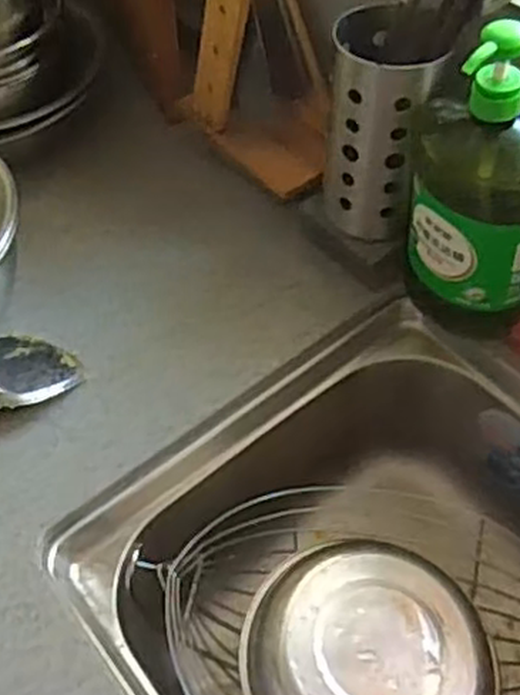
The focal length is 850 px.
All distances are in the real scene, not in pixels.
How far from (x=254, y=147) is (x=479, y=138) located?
318 mm

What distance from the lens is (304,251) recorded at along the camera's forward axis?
0.79m

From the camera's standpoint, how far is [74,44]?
0.91 metres

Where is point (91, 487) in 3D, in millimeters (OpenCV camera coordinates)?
(-130, 108, 664)

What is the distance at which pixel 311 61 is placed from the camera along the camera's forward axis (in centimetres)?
80.8

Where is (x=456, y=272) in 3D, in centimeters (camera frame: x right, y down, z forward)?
(15.9, -6.0, 68.0)

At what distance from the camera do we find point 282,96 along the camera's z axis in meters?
0.83

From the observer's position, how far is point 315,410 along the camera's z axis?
2.611 ft

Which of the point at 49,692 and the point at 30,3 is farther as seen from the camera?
the point at 30,3

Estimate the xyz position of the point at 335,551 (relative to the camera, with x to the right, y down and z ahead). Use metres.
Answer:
(0.064, 0.173, 0.730)

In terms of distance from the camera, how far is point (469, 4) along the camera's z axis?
2.021 feet

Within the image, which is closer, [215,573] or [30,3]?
[215,573]

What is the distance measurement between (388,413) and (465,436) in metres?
0.08

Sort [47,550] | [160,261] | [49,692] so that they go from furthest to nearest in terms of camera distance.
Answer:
[160,261]
[47,550]
[49,692]

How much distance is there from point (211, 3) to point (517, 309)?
1.242 ft

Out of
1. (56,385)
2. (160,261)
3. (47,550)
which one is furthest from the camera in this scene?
(160,261)

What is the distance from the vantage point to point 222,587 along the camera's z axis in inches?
30.67

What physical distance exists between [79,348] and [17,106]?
301 millimetres

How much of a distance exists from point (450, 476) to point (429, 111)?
0.36m

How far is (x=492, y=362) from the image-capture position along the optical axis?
75.1cm

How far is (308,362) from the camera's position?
29.17 inches

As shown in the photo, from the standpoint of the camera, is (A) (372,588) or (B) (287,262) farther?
(B) (287,262)

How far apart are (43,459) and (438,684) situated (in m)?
0.35
